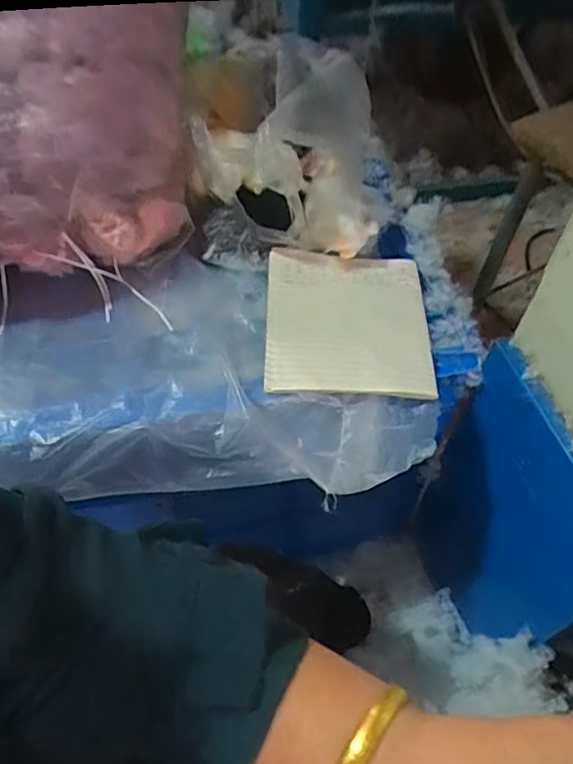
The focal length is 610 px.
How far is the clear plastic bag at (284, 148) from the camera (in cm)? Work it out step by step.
Endpoints: (284, 35), (284, 245)
True size: about 25.9 cm
Apparent size = 245 - 35 = 210 px
Distance from the camera = focal length * true size / apparent size = 610 * 25.9 / 210 = 75.2 cm
